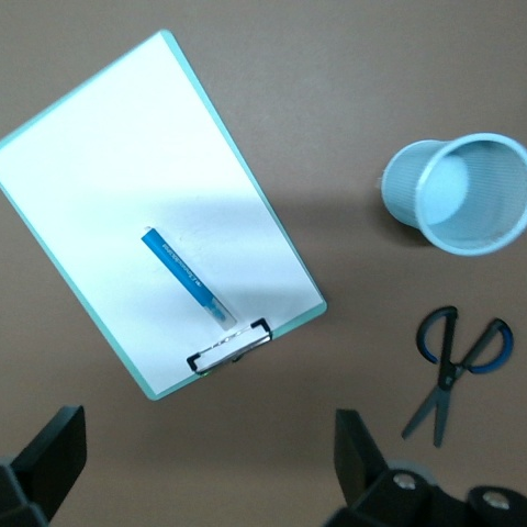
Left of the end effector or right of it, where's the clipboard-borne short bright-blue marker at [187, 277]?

Left

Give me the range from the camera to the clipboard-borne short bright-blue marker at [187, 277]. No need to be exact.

Approx. 43cm

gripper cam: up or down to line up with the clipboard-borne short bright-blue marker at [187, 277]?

Up

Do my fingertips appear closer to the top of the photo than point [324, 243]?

No

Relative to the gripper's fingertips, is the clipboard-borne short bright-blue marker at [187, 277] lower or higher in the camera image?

Higher

